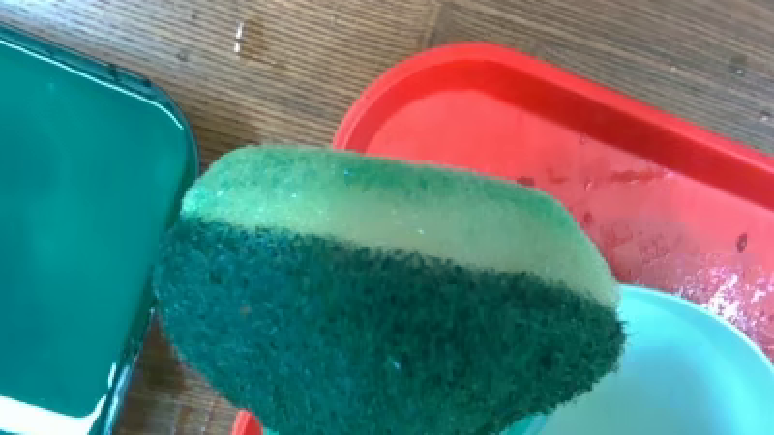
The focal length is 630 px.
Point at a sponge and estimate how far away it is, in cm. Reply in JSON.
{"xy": [387, 290], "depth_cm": 6.9}
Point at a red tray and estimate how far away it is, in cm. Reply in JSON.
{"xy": [718, 225], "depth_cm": 24.3}
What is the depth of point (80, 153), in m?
0.21
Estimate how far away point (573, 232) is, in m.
0.08
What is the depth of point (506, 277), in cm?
7.1
